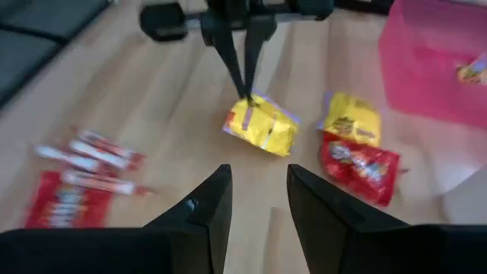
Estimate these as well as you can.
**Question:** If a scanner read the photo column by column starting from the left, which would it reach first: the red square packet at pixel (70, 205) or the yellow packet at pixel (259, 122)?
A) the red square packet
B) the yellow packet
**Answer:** A

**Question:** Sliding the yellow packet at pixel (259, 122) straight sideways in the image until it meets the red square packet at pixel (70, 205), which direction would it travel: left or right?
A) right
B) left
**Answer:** B

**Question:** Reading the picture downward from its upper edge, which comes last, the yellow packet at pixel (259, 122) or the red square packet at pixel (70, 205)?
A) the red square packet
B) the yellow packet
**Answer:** A

